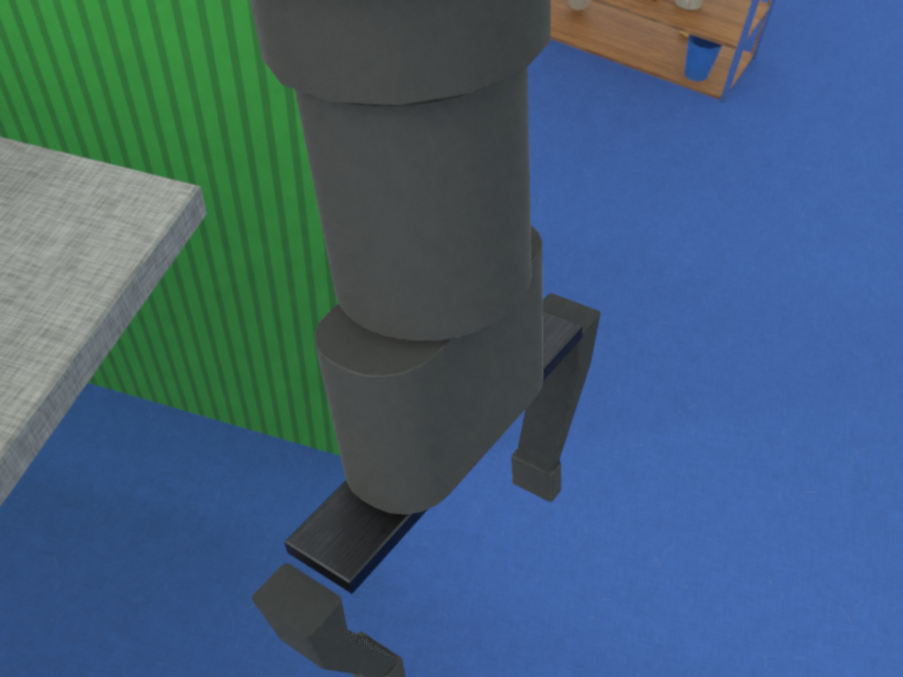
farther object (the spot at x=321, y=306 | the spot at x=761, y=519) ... The spot at x=761, y=519
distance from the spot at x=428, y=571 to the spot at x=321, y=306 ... 46 centimeters
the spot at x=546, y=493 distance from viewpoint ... 34 centimeters
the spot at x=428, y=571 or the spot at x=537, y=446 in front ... The spot at x=537, y=446
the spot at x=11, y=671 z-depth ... 129 centimeters
